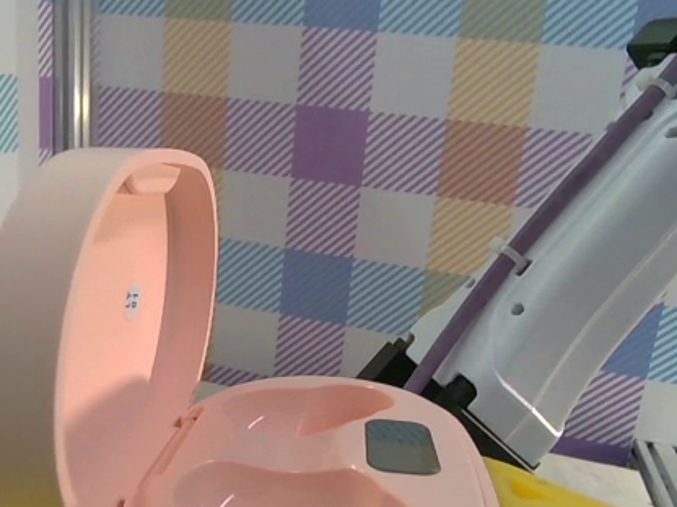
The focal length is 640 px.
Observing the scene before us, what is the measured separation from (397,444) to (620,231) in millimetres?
198

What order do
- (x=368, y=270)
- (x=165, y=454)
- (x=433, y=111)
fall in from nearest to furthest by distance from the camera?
(x=165, y=454)
(x=433, y=111)
(x=368, y=270)

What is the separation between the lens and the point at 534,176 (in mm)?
719

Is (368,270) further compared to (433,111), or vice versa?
(368,270)

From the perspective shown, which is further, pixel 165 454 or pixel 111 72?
pixel 111 72

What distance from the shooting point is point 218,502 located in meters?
0.069

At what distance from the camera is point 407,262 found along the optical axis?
0.770 meters

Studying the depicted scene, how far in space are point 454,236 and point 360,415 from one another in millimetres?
673

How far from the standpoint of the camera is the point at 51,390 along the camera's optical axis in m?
0.053

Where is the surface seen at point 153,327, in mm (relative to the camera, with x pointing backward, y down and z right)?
(-97, 11, -28)

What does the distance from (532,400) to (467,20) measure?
1.823 ft

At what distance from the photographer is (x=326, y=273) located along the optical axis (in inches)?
31.37

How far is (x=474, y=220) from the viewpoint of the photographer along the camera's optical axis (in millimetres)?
743

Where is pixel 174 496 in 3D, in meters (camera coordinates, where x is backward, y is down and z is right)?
(-0.067, 0.026, -0.017)

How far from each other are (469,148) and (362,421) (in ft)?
2.216

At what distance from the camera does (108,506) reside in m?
0.067

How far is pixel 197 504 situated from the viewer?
0.068 meters

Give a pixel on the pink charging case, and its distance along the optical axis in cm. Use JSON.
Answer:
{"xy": [305, 496], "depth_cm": 7.0}
